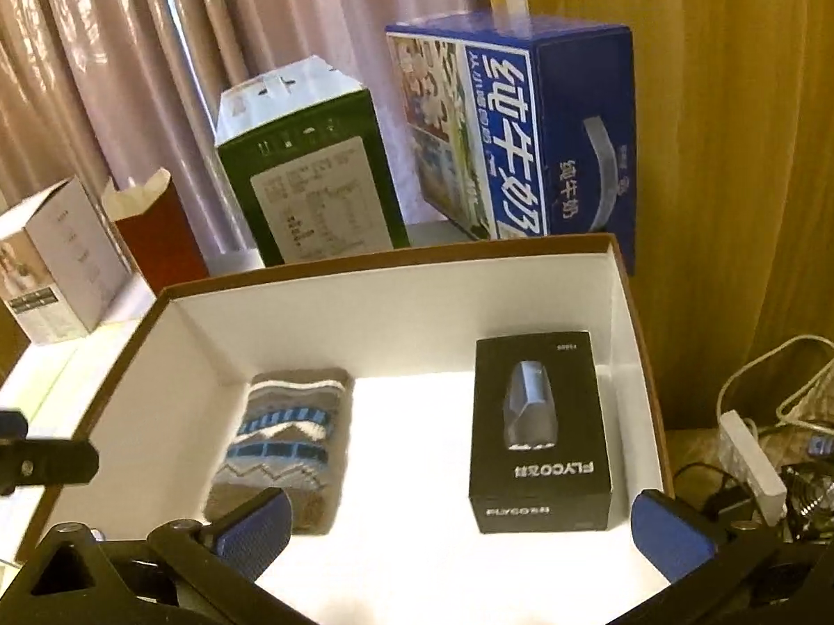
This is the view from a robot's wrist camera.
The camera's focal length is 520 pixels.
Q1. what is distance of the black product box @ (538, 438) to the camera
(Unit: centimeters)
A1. That's 29.8 cm.

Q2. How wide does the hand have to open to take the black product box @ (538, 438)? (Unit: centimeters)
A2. Probably around 7.8 cm.

